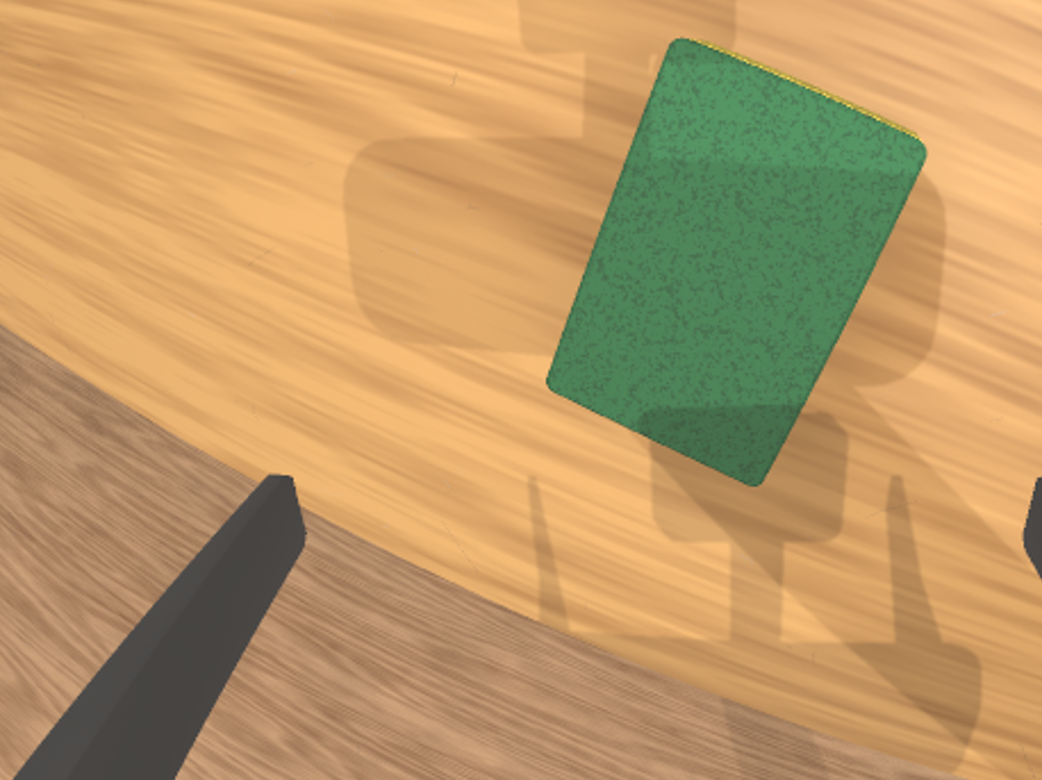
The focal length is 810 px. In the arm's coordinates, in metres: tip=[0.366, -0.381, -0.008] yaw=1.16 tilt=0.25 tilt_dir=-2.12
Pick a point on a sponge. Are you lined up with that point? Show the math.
Sponge: at (731, 258)
Spot straight below the gripper: (760, 309)
Error right in the image ≈ -0.007 m
Error up in the image ≈ 0.011 m
Image right, in the arm's axes = (cos(yaw), sin(yaw)) = (cos(1.16), sin(1.16)) = (0.399, 0.917)
Image up, in the arm's axes = (-sin(yaw), cos(yaw)) = (-0.917, 0.399)
Move = error right × image right + error up × image up = -0.007 × (0.399, 0.917) + 0.011 × (-0.917, 0.399) = (-0.013, -0.002) m
Goal = tip + move = (0.366, -0.381) + (-0.013, -0.002) = (0.353, -0.383) m
Length of the move = √((-0.013)² + (-0.002)²) = 0.013 m
Lined up (within 0.02 m)? 0.013 < 0.02, so yes
